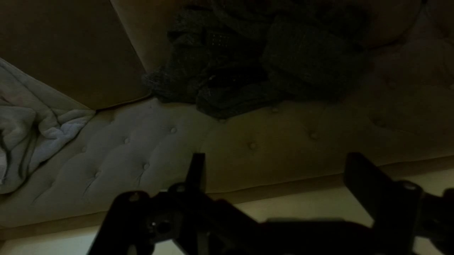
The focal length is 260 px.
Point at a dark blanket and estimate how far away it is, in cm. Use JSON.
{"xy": [270, 51], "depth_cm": 63.0}
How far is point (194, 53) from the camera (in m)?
0.685
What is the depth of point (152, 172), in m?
0.734
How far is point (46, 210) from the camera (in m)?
0.767
